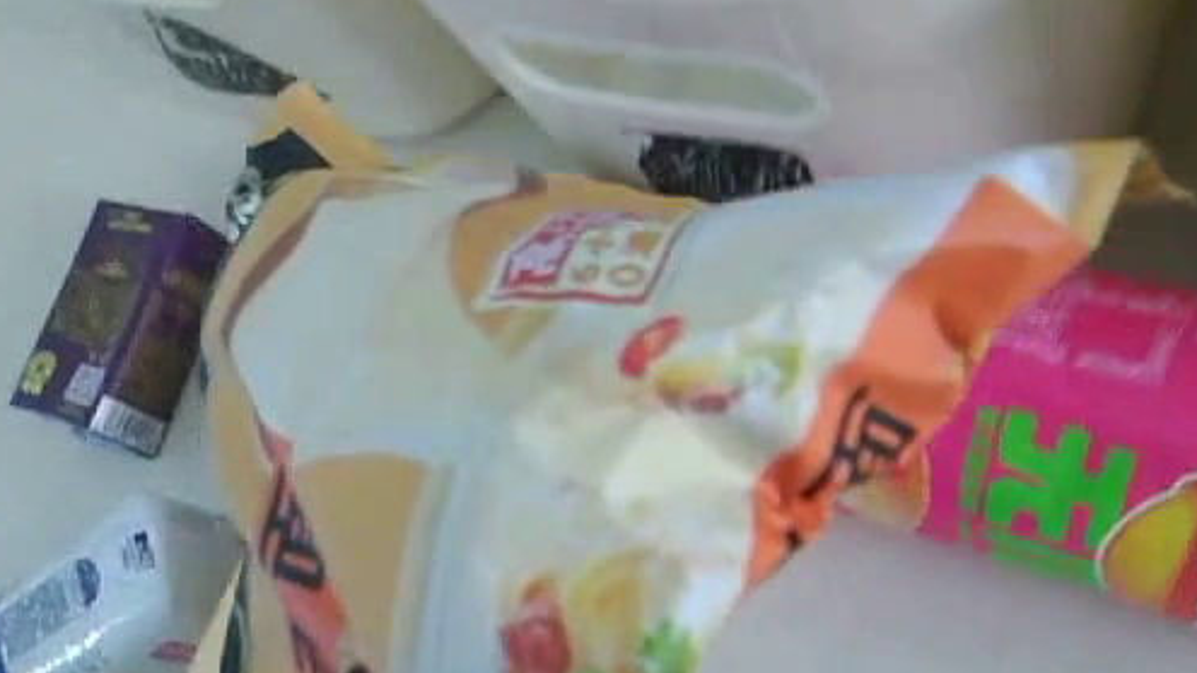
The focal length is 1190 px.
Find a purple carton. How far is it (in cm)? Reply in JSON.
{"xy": [114, 350], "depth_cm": 44.9}
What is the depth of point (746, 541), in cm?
9.4
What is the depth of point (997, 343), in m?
0.250
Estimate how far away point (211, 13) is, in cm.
36.7
